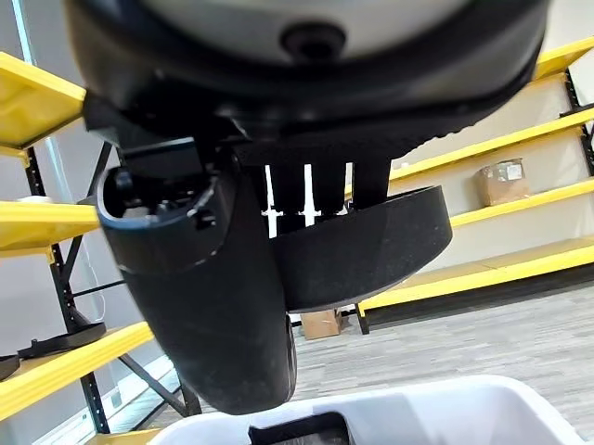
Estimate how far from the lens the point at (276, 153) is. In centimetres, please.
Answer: 7.4 cm.
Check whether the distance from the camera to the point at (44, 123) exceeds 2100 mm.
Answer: Nope.
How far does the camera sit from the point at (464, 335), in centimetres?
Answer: 112.6 cm.
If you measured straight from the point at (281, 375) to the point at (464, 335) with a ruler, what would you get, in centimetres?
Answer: 129.7 cm.
